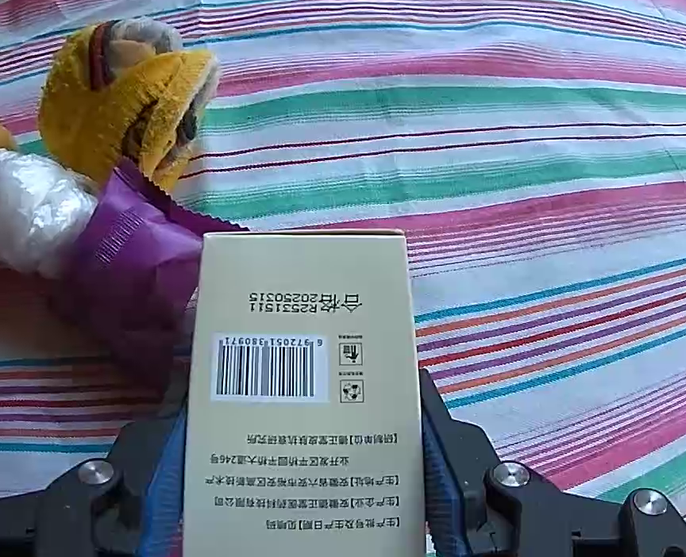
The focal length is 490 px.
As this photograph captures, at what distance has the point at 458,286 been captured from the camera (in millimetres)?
170

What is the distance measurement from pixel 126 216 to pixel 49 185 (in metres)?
0.03

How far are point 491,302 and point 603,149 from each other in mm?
105

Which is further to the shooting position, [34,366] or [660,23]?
[660,23]

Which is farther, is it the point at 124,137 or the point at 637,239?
the point at 637,239

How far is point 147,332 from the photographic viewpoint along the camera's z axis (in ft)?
0.44

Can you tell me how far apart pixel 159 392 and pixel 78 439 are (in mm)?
33

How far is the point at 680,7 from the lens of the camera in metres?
0.28

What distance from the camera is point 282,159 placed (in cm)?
18.5

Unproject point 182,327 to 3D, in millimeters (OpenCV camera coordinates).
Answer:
(-45, 14, 133)

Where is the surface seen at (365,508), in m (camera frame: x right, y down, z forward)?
(0.005, 0.046, 0.090)

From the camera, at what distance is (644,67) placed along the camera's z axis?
23.7cm

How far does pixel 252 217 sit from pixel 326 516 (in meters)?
0.11

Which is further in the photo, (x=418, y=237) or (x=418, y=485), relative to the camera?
(x=418, y=237)

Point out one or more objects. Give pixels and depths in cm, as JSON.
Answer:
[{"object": "purple packet", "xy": [135, 268], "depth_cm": 13.1}, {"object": "cream barcode box", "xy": [305, 434], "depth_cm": 9.6}, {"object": "striped cloth", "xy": [543, 140], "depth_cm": 20.2}, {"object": "white plastic ball", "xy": [23, 204], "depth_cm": 13.0}, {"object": "yellow sock ball", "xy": [121, 101], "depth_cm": 14.5}]

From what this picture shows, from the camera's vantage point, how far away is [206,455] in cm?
9.2

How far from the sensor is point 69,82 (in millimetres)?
144

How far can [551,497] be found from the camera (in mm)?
74
